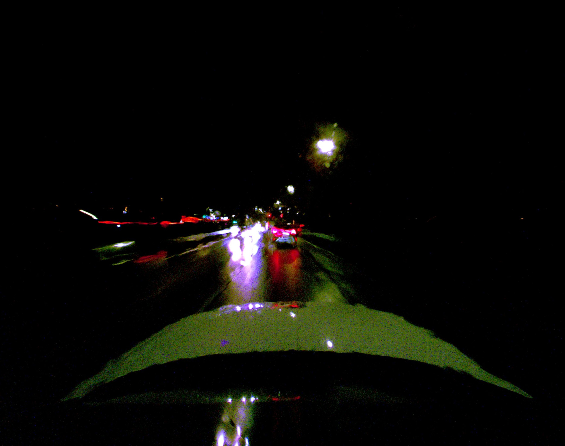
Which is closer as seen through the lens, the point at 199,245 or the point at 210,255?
the point at 210,255

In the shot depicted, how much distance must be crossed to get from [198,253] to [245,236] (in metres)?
10.4

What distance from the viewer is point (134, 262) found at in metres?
3.89

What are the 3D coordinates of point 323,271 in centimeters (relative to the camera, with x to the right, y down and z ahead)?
(119, 159, 678)

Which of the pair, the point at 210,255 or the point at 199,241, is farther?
the point at 199,241

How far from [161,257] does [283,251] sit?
897 cm

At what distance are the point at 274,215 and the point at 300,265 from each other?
1052 inches

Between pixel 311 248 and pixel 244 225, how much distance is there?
11.0m

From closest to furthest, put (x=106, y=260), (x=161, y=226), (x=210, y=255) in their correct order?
(x=106, y=260) < (x=210, y=255) < (x=161, y=226)

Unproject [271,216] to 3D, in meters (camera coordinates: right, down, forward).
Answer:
(-2.47, -0.81, 33.73)

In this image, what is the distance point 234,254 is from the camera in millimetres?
10387

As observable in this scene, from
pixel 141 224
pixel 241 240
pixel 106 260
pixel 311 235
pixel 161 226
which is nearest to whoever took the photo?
pixel 106 260

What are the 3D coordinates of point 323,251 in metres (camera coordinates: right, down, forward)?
(1.91, 1.52, 10.94)

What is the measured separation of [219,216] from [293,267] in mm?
20223

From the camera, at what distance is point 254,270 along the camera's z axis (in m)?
6.92

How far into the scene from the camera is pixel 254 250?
11667 millimetres

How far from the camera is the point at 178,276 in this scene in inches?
239

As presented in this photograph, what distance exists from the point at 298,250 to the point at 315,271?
679 cm

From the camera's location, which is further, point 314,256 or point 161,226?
point 161,226

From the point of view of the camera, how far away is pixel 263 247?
13148 mm

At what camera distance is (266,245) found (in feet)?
43.2

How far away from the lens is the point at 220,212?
83.8 feet

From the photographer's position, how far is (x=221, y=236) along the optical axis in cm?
2259
